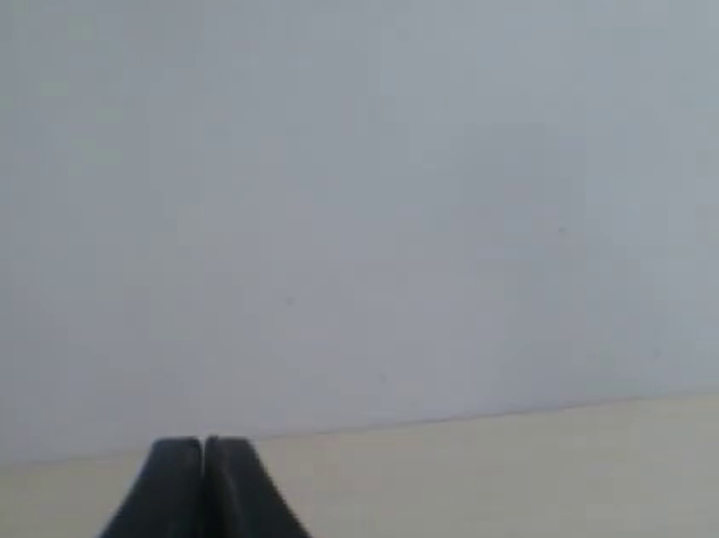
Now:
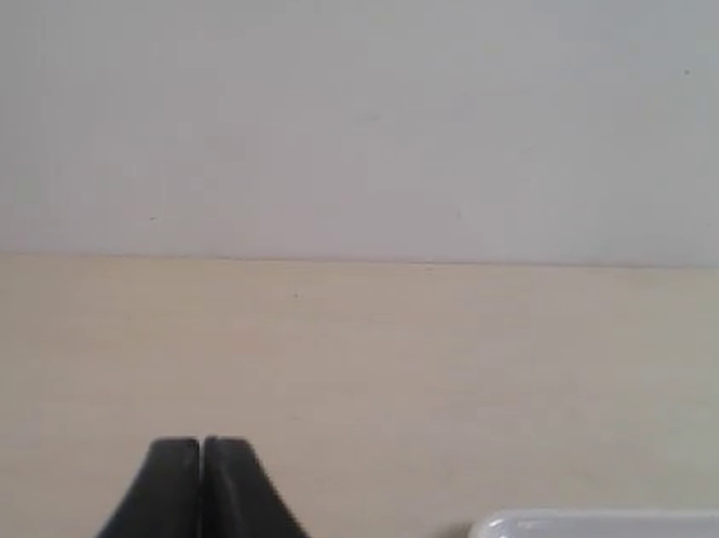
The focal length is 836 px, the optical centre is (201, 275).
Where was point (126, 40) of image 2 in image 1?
[57, 265]
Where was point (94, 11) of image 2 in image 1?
[25, 244]
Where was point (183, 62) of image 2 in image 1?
[112, 279]
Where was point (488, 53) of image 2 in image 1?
[389, 241]
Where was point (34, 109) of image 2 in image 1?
out of view
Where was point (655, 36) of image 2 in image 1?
[533, 211]
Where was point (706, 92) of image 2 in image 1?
[590, 253]
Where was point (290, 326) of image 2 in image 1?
hidden
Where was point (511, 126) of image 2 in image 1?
[424, 302]
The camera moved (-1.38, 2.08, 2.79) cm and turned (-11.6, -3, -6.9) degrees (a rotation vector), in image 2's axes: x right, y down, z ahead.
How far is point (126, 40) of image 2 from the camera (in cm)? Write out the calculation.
Same point in image 1: (57, 265)
Lens distortion: small
Without the rotation = (57, 265) rotated by (11.6, 3, 6.9) degrees = (111, 79)
Disparity in y = 79 - 40 = 39 px
Pixels from centre = 79 - 275 = -196 px
Depth = (focal length * move down - pixels from centre * move ahead) / disparity = (836 * 2.08 - (-196) * 2.79) / 39 = (1738.88 - (-546.84)) / 39 = 2285.72 / 39 = 58.6 cm
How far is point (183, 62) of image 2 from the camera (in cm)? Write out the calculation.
Same point in image 1: (112, 279)
Lens distortion: small
Without the rotation = (112, 279) rotated by (11.6, 3, 6.9) degrees = (165, 100)
Disparity in y = 100 - 62 = 38 px
Pixels from centre = 100 - 275 = -175 px
Depth = (focal length * move down - pixels from centre * move ahead) / disparity = (836 * 2.08 - (-175) * 2.79) / 38 = (1738.88 - (-488.25)) / 38 = 2227.13 / 38 = 58.6 cm
